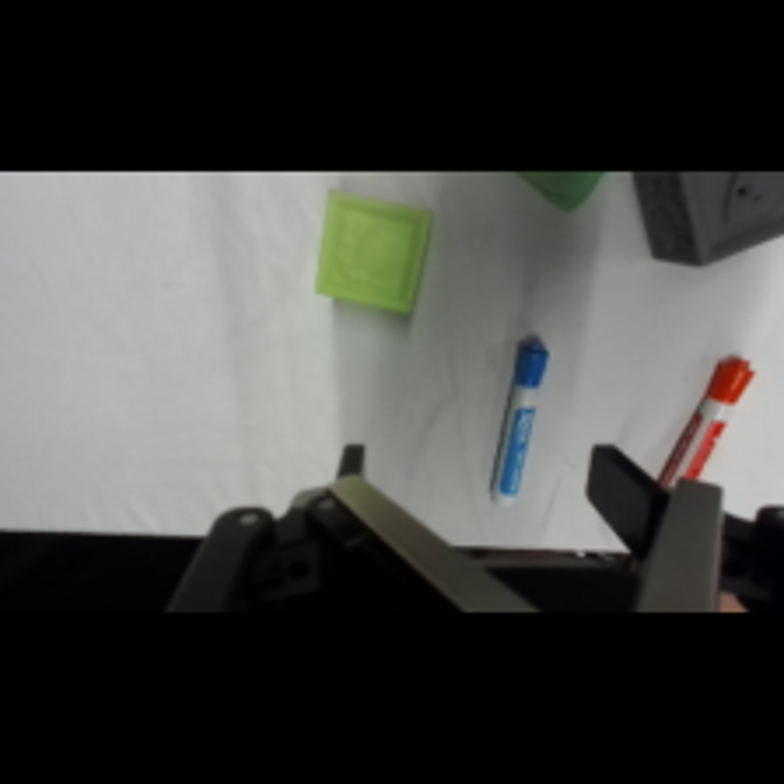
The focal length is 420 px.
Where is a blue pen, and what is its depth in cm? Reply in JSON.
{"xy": [533, 362], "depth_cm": 28.2}
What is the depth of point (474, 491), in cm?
33.5
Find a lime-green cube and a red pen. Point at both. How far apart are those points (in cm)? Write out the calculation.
Lime-green cube: pixel (372, 250), depth ≈ 22.8 cm
Red pen: pixel (694, 446), depth ≈ 29.6 cm
Difference in the image plane ≈ 24.9 cm
Depth difference = 29.6 − 22.8 = 6.8 cm
Straight-line distance = √(difference in the image plane² + depth difference²) = √(24.9² + 6.8²) = 25.8 cm
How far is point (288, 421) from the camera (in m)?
0.325
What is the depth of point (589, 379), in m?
0.295
